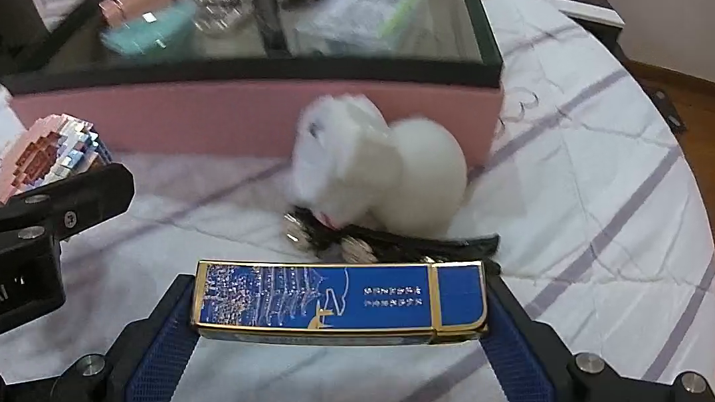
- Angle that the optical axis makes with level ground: 53°
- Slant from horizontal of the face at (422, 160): 36°
